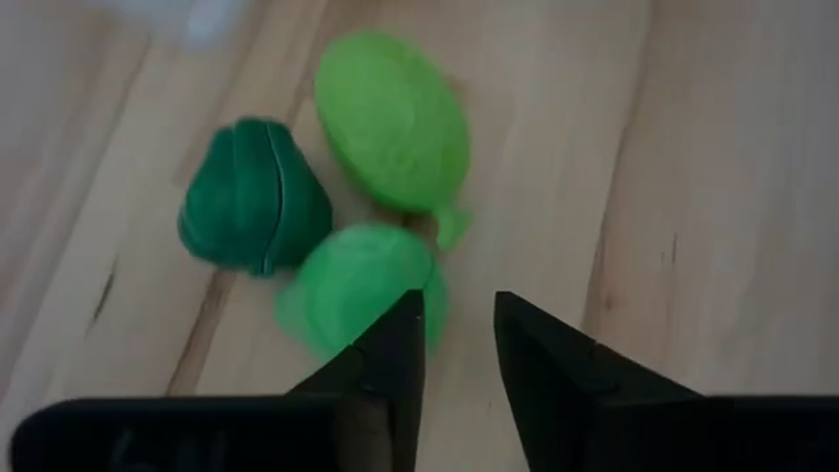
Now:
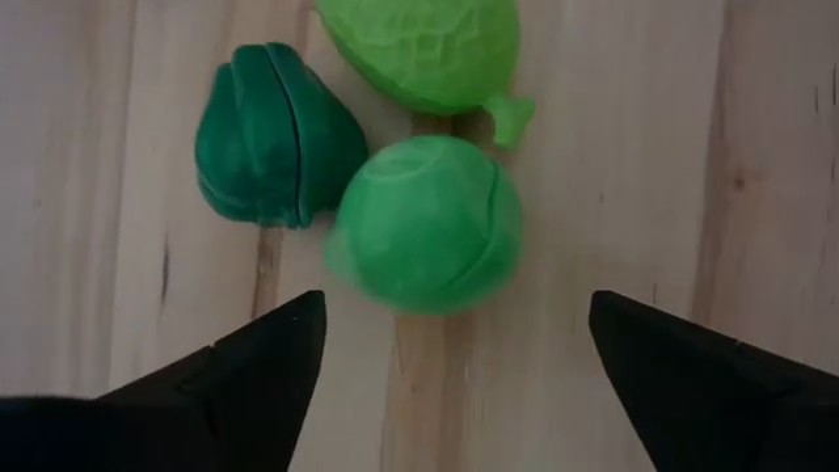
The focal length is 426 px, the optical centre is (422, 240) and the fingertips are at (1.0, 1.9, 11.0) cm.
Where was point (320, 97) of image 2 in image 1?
[305, 176]
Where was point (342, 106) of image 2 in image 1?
[320, 186]
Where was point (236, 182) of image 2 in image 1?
[216, 228]
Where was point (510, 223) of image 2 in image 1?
[438, 307]
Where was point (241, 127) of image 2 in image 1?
[234, 187]
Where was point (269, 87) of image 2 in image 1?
[263, 158]
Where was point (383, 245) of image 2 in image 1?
[333, 307]
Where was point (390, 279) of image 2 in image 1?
[334, 337]
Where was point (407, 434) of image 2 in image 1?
out of view
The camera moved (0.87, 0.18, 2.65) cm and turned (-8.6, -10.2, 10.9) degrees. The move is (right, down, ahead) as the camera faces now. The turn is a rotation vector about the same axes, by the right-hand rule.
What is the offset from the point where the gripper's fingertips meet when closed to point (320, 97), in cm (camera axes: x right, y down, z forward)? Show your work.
Same point in image 1: (305, 176)
Lens distortion: small
With the camera's turn undone = (305, 176) rotated by (8.6, 10.2, -10.9) degrees = (365, 129)
Shift in x = 365 − 320 = 45 px
Pixels from centre = 365 − 422 = -57 px
Depth = (focal length × move right − pixels from centre × move ahead) ÷ shift = (426 × 0.87 − (-57) × 2.65) ÷ 45 = (370.62 − (-151.05)) ÷ 45 = 521.67 ÷ 45 = 11.6 cm
Right of the camera = (x − centre x) × depth ÷ focal length = (320 − 422) × 11.6 ÷ 426 = -2.8 cm
Down from the camera = (y − centre y) × depth ÷ focal length = (97 − 240) × 11.6 ÷ 426 = -3.9 cm
From the fingertips = (right, down, depth) − fingertips = (-2.8, -3.9, 11.6) − (1.0, 1.9, 11.0) = (-3.8, -5.8, 0.6) cm
If I closed now, would that point be between the fingertips? no
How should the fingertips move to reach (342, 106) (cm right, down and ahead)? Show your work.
Same point in image 1: (320, 186)
Lens distortion: small
With the camera's turn undone = (320, 186) rotated by (8.6, 10.2, -10.9) degrees = (381, 135)
Shift in x = 381 − 342 = 39 px
Pixels from centre = 381 − 422 = -41 px
Depth = (focal length × move right − pixels from centre × move ahead) ÷ shift = (426 × 0.87 − (-41) × 2.65) ÷ 39 = (370.62 − (-108.65)) ÷ 39 = 479.27 ÷ 39 = 12.3 cm
Right of the camera = (x − centre x) × depth ÷ focal length = (342 − 422) × 12.3 ÷ 426 = -2.3 cm
Down from the camera = (y − centre y) × depth ÷ focal length = (106 − 240) × 12.3 ÷ 426 = -3.9 cm
From the fingertips = (right, down, depth) − fingertips = (-2.3, -3.9, 12.3) − (1.0, 1.9, 11.0) = (-3.3, -5.8, 1.3) cm
If I closed now, would that point be between the fingertips? no
